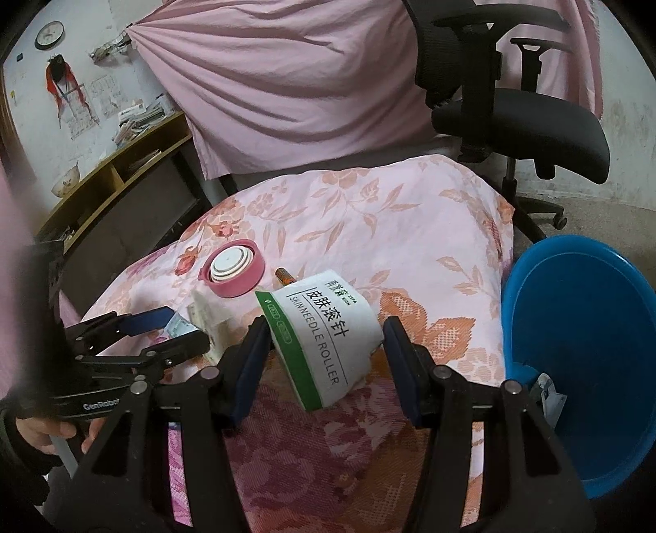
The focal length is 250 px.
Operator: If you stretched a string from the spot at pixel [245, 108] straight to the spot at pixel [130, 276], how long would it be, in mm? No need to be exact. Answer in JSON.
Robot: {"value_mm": 873}
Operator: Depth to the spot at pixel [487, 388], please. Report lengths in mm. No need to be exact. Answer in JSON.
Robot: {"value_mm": 65}
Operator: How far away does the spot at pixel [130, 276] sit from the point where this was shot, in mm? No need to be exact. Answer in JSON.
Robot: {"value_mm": 314}
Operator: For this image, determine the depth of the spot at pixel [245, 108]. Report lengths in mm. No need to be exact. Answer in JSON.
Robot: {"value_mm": 879}
